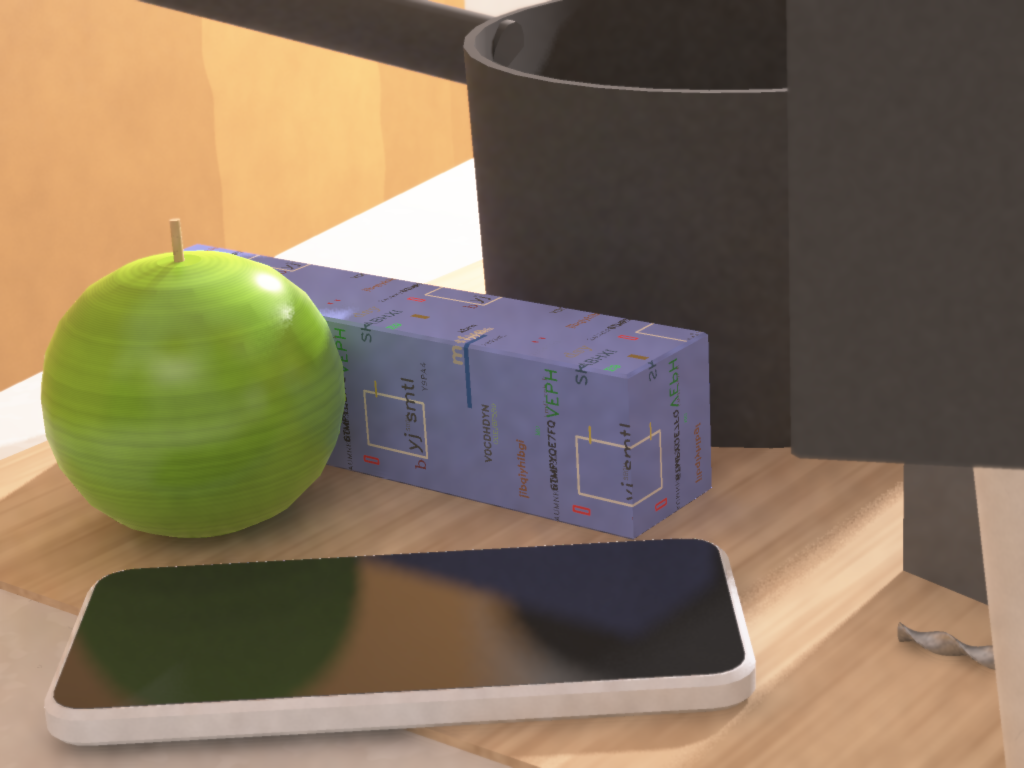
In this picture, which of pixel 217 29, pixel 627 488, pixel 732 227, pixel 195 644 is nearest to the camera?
pixel 195 644

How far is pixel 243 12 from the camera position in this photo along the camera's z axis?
26.07 inches

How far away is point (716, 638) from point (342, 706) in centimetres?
7.8

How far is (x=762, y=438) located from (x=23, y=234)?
18.55 inches

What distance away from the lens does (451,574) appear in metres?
0.47

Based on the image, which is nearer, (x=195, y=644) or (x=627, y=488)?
(x=195, y=644)

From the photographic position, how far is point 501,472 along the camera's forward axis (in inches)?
20.62

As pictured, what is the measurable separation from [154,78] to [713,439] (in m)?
0.51

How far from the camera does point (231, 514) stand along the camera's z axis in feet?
1.64

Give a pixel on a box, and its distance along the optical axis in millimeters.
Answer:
(514, 399), 514 millimeters

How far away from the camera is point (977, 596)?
0.47 metres

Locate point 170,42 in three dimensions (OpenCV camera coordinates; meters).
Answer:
(-0.161, -0.161, 1.002)

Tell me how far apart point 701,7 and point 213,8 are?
155mm

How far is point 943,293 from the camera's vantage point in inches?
10.81

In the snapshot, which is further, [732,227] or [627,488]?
[732,227]

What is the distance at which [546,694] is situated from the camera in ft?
1.39

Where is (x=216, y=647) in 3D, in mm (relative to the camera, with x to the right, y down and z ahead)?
(-62, 55, 447)

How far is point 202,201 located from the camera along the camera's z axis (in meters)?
1.04
